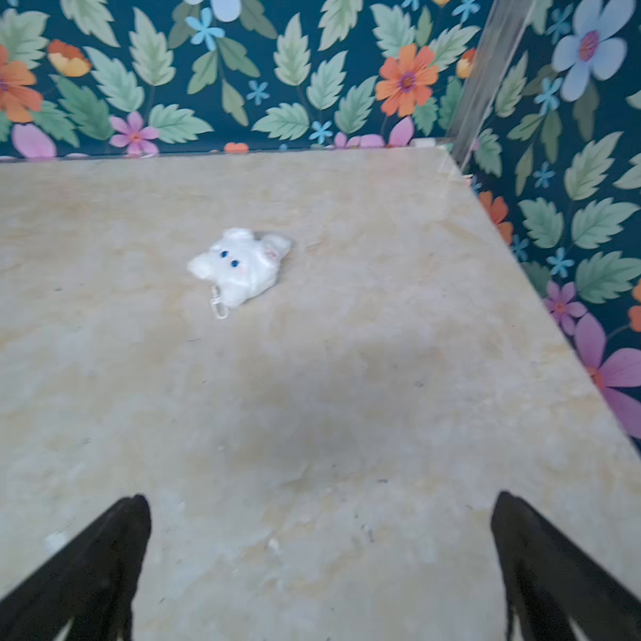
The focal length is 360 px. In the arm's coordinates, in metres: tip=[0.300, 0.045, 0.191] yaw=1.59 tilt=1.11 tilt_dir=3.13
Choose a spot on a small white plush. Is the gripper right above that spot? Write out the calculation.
Small white plush: pixel (240, 267)
Spot straight below the gripper: (294, 574)
Error right in the picture ~ -0.059 m
Error up in the picture ~ 0.219 m
Picture right, in the arm's axes = (cos(yaw), sin(yaw)) = (cos(1.59), sin(1.59)) = (-0.019, 1.000)
Picture up, in the arm's axes = (-sin(yaw), cos(yaw)) = (-1.000, -0.019)
Move = error right * picture right + error up * picture up = -0.059 * (-0.019, 1.000) + 0.219 * (-1.000, -0.019) = (-0.218, -0.063) m
Target = tip + move = (0.300, 0.045) + (-0.218, -0.063) = (0.082, -0.018) m
Length of the move = sqrt((-0.218)**2 + (-0.063)**2) = 0.227 m
Lined up (within 0.02 m)? 0.227 >= 0.02, so no
